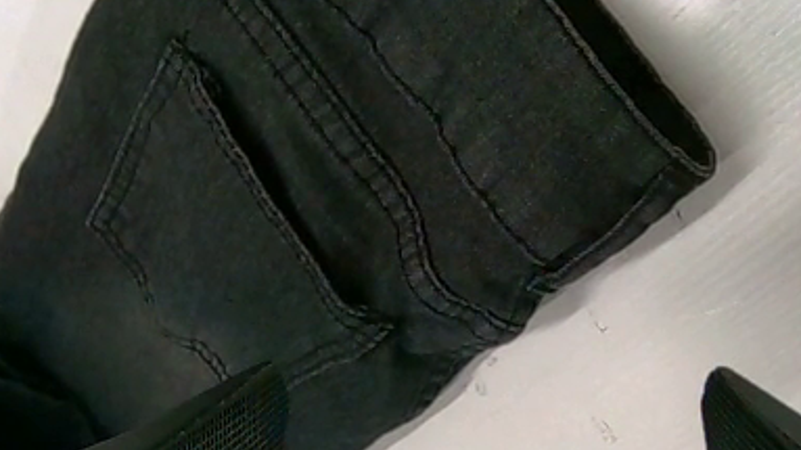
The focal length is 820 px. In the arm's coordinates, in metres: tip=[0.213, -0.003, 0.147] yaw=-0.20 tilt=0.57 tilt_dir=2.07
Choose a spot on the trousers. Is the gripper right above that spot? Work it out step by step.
Trousers: at (316, 126)
Going straight down, the gripper lands at: (634, 206)
Offset right in the image ≈ -0.101 m
Offset up in the image ≈ 0.013 m
Image right, in the arm's axes = (cos(yaw), sin(yaw)) = (cos(-0.20), sin(-0.20)) = (0.980, -0.199)
Image up, in the arm's axes = (-sin(yaw), cos(yaw)) = (0.199, 0.980)
Move = offset right * image right + offset up * image up = -0.101 * (0.980, -0.199) + 0.013 * (0.199, 0.980) = (-0.096, 0.033) m
Goal = tip + move = (0.213, -0.003) + (-0.096, 0.033) = (0.117, 0.030) m
Distance to move = sqrt((-0.096)^2 + 0.033^2) = 0.102 m
Lined up (within 0.02 m)? 0.102 >= 0.02, so no
